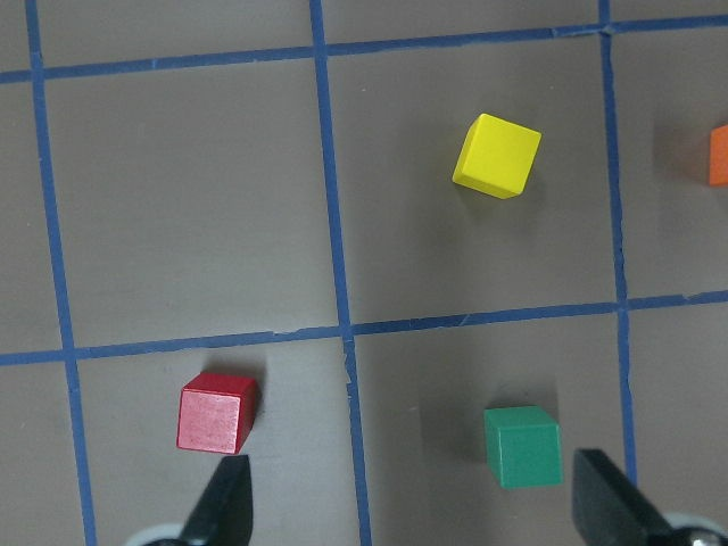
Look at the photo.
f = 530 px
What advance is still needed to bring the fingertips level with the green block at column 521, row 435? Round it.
approx. 24 cm
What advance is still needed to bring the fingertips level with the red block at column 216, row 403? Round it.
approx. 24 cm
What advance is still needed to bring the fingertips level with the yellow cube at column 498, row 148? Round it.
approx. 26 cm
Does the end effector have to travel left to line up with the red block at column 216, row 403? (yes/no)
yes
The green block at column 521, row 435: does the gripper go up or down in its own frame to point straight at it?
down
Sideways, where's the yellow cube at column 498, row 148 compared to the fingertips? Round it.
9 cm right
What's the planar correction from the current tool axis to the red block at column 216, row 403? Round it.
13 cm left, then 7 cm down
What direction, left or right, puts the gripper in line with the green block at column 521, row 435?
right
